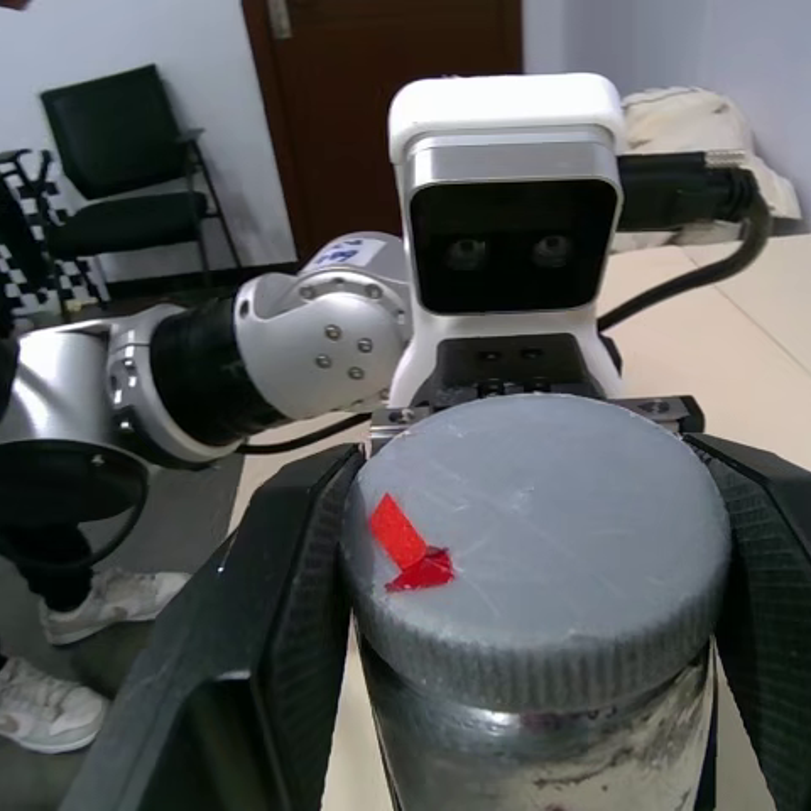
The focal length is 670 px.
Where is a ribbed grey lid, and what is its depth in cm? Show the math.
Pixel: (578, 522)
Opposite edges: (343, 553), (727, 553)
Size in the image = 727 - 343 = 384 px
True size ≈ 4.2 cm
Distance = focal length × true size / size in the image = 670 × 4.2 / 384 = 7.3 cm
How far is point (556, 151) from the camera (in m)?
0.123
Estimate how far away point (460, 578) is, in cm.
7.0
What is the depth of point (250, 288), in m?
0.246
